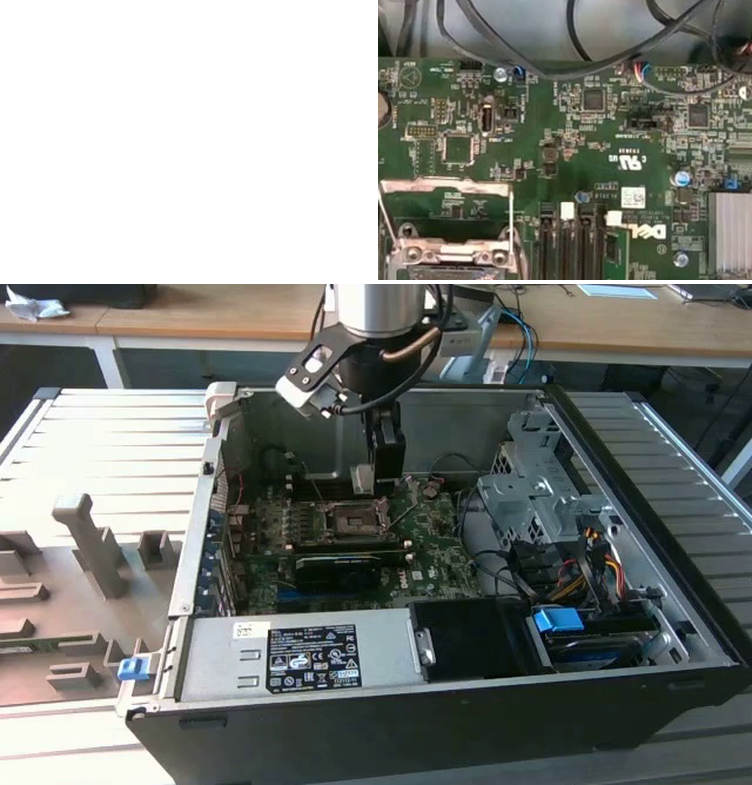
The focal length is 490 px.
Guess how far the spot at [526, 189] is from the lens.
Estimated at 268 millimetres.
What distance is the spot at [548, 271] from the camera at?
That's 261 millimetres.
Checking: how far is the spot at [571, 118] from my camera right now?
Estimated at 273 millimetres.
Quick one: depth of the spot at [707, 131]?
It's about 280 millimetres away.
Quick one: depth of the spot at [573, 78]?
Looks like 276 millimetres.
